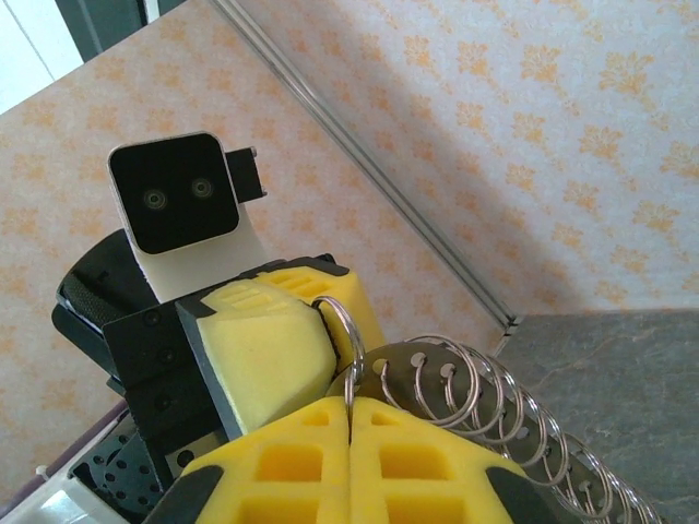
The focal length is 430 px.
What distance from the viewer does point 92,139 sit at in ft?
2.423

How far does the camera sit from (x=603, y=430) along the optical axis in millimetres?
552

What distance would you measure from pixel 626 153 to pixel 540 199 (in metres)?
0.159

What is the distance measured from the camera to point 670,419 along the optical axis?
0.501 m

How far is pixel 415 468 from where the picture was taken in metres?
0.073

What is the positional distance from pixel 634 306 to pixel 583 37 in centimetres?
43.8

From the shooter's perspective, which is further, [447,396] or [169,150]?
[169,150]

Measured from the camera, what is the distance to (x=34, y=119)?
0.713 m

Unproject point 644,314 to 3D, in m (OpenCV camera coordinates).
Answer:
(0.451, 0.088, 0.656)

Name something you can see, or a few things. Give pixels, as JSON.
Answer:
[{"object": "keyring", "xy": [497, 393]}]

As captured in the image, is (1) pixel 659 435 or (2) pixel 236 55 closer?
(1) pixel 659 435

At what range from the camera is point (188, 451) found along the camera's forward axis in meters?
0.160

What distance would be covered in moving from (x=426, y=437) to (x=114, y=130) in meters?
0.849

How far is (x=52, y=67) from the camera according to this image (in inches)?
92.01

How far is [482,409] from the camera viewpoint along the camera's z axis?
101mm

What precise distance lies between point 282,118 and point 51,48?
218.5cm

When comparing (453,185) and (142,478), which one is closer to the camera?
(142,478)

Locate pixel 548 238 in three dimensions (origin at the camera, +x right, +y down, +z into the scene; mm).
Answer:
(327, -33, 713)
